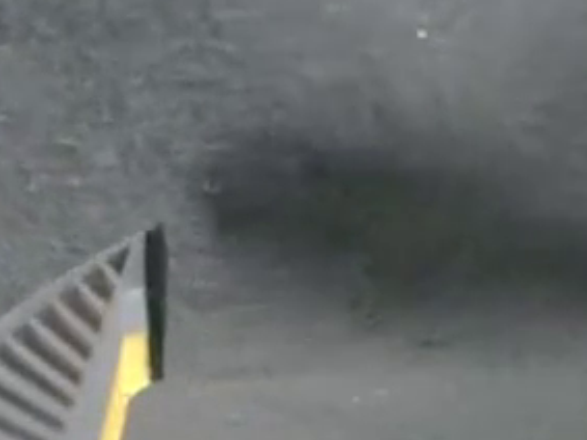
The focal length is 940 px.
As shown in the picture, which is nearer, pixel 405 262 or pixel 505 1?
pixel 505 1

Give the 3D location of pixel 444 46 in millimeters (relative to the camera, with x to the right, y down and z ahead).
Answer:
(16, -19, 101)

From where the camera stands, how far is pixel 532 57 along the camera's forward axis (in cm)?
10.0

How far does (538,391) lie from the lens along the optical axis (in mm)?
156

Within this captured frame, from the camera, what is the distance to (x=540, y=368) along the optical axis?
151 mm

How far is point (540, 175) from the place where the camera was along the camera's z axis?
11.5 cm

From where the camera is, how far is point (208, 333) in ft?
0.53

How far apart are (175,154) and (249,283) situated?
30 mm

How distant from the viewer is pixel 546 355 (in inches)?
5.80

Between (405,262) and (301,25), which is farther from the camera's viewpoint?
(405,262)

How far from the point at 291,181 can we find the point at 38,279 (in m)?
0.06

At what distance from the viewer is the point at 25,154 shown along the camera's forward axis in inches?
5.16

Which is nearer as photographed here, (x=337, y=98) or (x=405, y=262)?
(x=337, y=98)

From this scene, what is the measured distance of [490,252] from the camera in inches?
5.09

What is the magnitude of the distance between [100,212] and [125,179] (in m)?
0.01

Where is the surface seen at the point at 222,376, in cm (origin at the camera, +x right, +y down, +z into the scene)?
(-1.3, 2.8, 17.4)

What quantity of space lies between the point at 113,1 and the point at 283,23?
0.064 feet

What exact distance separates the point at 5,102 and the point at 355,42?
4.9 centimetres

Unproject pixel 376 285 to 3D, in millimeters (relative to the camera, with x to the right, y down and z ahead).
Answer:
(12, 9, 141)

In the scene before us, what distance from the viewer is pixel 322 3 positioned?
0.325 feet

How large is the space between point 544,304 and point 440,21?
2.10 inches
